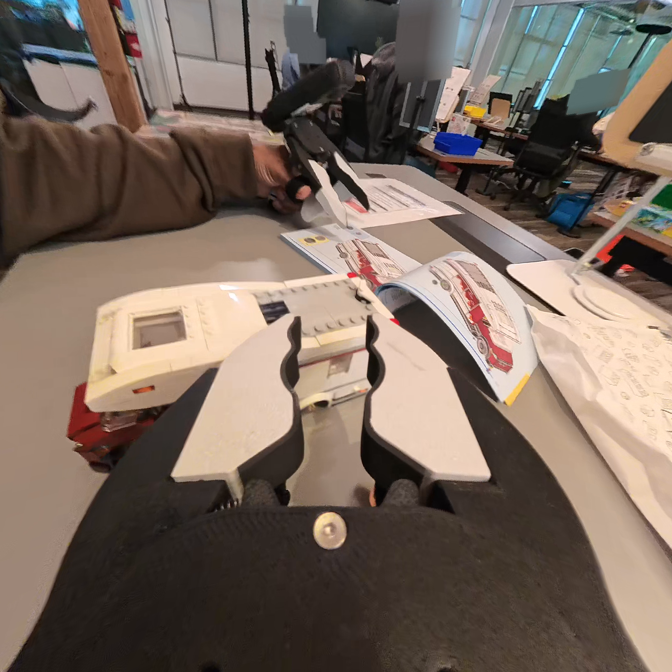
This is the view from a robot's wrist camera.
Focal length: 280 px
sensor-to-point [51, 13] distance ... 306.5 cm
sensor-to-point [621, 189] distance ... 300.0 cm
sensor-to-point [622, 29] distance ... 472.2 cm
